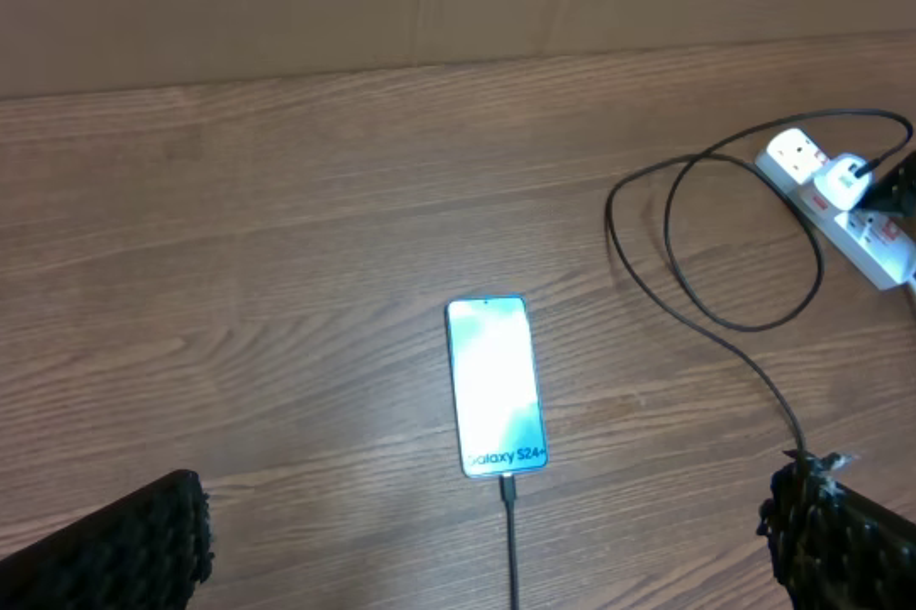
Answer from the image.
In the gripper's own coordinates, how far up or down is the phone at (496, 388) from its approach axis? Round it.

21 centimeters down

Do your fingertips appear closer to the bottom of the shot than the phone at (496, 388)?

yes

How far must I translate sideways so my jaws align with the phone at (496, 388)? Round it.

2 centimeters to the right

